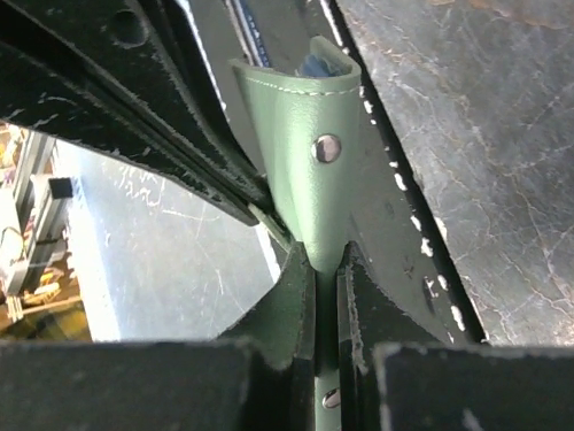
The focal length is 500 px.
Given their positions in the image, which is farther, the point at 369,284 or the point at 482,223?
the point at 482,223

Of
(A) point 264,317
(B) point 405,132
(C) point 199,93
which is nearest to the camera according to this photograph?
(A) point 264,317

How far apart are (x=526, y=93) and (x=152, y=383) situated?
0.181 meters

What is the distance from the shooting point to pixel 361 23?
23.8cm

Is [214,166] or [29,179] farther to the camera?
[29,179]

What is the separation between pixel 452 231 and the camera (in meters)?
0.210

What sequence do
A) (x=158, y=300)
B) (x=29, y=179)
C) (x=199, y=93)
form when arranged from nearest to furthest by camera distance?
(x=199, y=93), (x=158, y=300), (x=29, y=179)

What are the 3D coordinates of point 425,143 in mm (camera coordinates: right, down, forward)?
(62, -32, 216)

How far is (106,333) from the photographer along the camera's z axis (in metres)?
0.642

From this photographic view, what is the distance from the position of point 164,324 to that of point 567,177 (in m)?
0.400

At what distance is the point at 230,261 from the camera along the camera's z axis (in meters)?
0.367

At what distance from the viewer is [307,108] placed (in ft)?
0.349

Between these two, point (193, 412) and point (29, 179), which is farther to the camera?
point (29, 179)

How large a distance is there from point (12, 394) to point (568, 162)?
0.590ft

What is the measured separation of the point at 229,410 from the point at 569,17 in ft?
0.593

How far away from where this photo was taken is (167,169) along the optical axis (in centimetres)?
14.3

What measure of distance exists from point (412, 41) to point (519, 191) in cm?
8.2

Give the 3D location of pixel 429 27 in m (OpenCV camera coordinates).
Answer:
(0.062, -0.081, 0.205)

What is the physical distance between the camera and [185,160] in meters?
0.144

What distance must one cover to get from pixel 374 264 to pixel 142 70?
0.541 ft

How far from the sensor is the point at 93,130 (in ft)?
0.423

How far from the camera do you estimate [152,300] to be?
0.503 meters

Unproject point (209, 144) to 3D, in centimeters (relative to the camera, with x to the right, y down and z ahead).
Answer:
(-2.1, -2.0, 14.3)
